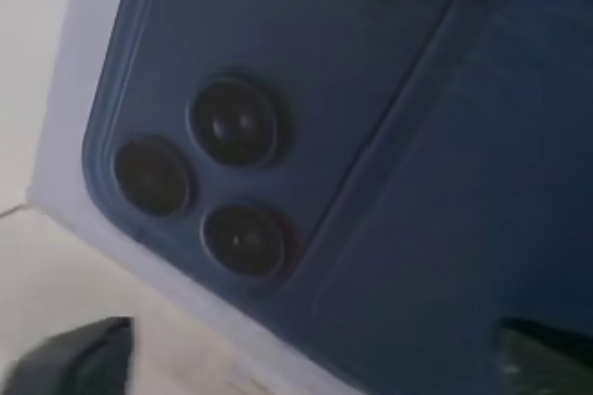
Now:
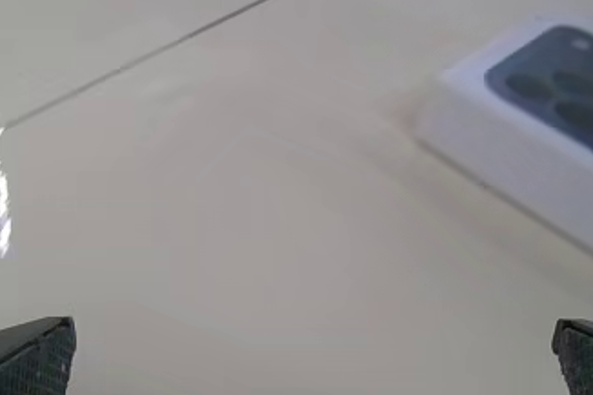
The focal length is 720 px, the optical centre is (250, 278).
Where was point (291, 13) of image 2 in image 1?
hidden
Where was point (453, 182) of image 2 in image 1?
out of view
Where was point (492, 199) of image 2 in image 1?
out of view
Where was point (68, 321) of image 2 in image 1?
on the gripper
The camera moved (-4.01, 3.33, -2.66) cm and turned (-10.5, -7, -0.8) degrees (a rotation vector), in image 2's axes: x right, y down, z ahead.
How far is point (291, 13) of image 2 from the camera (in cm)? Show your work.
In image 1: hidden, so can't triangulate
Depth ≈ 30.7 cm
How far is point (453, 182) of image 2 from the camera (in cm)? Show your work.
In image 1: out of view, so can't triangulate
Depth ≈ 25.1 cm
